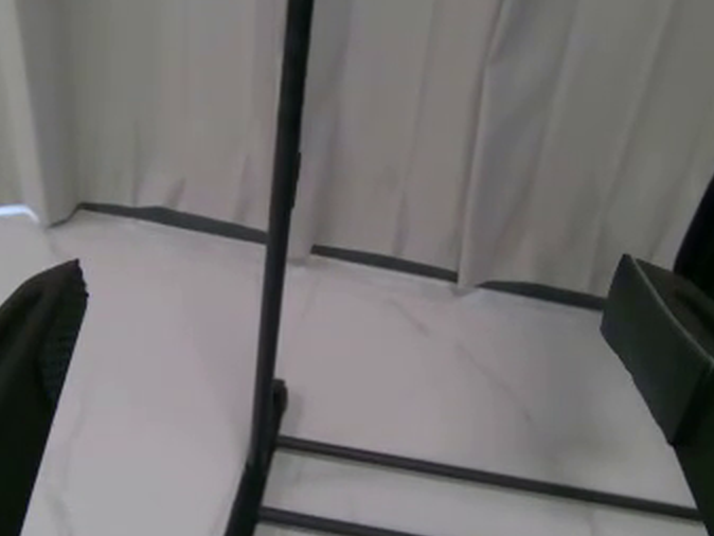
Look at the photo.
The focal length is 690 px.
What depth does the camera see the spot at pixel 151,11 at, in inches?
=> The camera is separated from the spot at pixel 151,11 by 54.8in.
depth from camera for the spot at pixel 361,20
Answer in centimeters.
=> The spot at pixel 361,20 has a depth from the camera of 138.2cm.
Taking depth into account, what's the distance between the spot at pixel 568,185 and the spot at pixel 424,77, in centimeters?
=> Going straight from the spot at pixel 568,185 to the spot at pixel 424,77 covers 37.4cm.
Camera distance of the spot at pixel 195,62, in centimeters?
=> The spot at pixel 195,62 appears at a camera distance of 144.0cm.
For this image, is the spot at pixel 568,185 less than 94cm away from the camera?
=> no
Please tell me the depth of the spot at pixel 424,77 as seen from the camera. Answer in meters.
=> The spot at pixel 424,77 has a depth from the camera of 1.425m.
